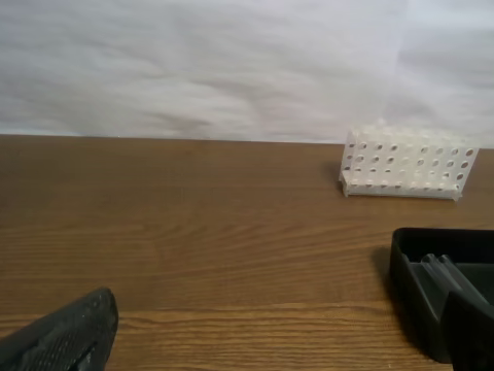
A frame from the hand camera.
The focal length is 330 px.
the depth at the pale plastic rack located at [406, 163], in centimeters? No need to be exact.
48 centimeters
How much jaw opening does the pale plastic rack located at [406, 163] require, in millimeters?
100 millimeters
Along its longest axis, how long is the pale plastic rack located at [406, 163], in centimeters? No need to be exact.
19 centimeters
